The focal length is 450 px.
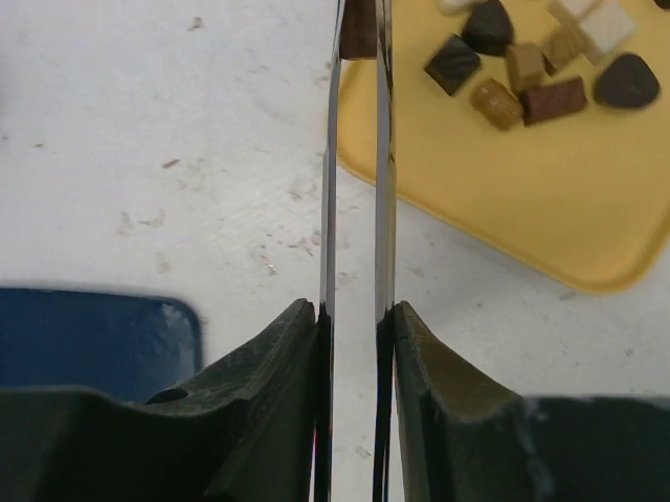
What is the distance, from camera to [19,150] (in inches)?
13.20

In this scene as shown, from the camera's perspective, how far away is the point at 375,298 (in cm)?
30.1

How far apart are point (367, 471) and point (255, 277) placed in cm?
15.7

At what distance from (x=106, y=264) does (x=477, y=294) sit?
260 millimetres

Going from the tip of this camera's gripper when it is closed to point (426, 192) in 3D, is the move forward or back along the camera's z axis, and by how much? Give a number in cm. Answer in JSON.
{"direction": "forward", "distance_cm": 13.8}

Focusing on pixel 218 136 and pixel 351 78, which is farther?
pixel 218 136

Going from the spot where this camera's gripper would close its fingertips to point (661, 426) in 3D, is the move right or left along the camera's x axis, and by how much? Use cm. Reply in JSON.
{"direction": "right", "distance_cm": 1.7}

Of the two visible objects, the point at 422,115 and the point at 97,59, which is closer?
the point at 422,115

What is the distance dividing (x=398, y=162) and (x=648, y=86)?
147 millimetres

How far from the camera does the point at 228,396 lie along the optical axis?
0.238ft

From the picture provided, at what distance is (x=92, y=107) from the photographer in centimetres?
32.3

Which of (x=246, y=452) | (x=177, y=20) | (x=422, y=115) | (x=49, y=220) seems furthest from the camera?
(x=49, y=220)

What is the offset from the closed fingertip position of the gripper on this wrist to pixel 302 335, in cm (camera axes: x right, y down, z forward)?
(-1.4, 0.2, -3.8)

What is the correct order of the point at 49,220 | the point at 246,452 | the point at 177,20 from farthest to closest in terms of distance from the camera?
the point at 49,220
the point at 177,20
the point at 246,452

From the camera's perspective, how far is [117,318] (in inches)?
13.14

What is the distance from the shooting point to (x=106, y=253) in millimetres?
332

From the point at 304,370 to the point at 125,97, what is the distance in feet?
0.931

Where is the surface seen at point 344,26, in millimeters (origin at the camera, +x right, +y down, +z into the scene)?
(4, -75, 151)

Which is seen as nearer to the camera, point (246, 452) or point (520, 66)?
point (246, 452)

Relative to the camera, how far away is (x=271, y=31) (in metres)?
0.296

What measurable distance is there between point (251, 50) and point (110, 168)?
0.418 ft

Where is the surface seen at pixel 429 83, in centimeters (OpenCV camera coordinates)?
(6.0, -10.5, 28.0)

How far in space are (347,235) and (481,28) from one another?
0.487 feet

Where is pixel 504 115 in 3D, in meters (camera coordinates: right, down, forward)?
(0.101, -0.081, 0.263)

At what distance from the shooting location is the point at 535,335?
28.6 centimetres

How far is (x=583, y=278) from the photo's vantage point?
0.275 m

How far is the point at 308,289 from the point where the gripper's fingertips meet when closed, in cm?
16.2
